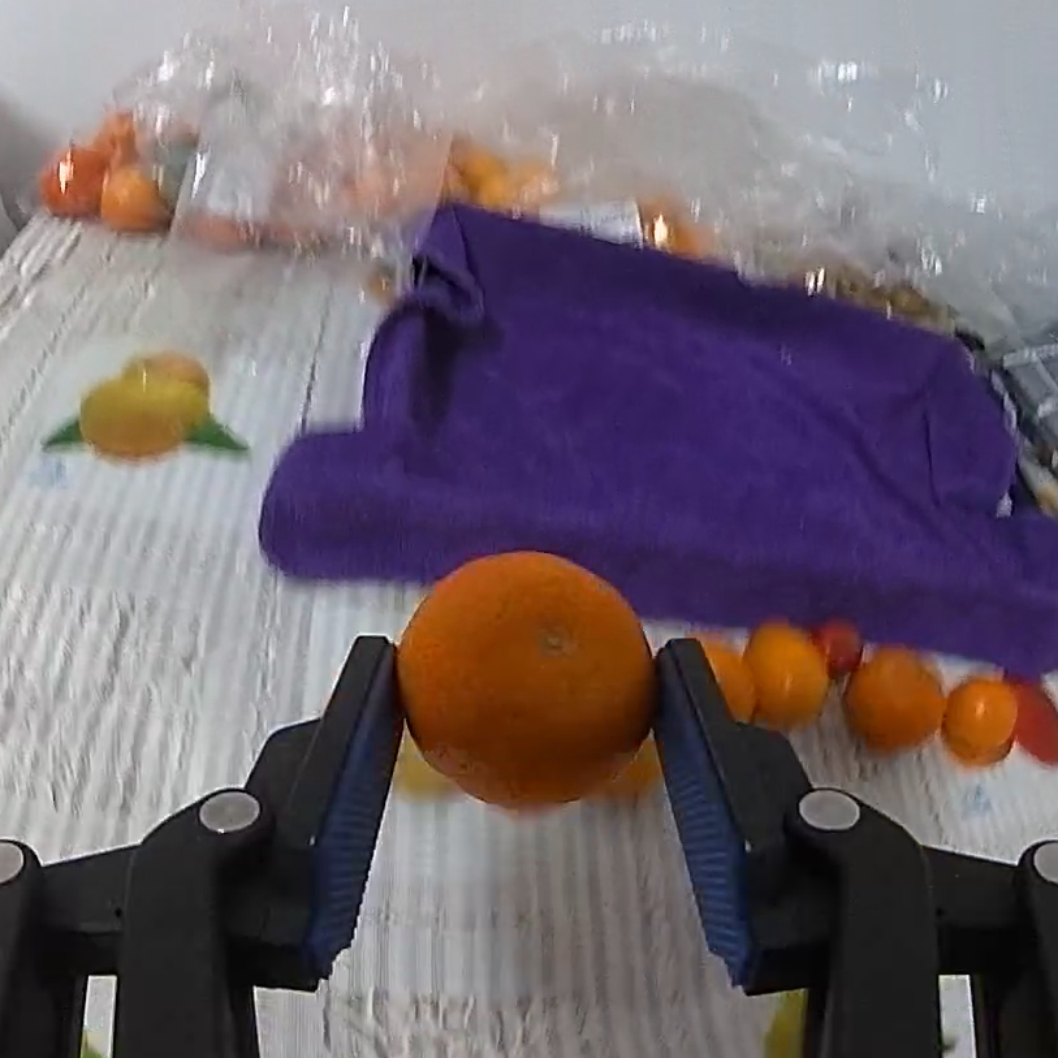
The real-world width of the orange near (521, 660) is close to 3.6 centimetres.
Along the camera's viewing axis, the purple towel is 37.2 centimetres out.
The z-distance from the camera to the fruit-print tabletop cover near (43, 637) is 22.4 centimetres.
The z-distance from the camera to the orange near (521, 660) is 10.7 centimetres.
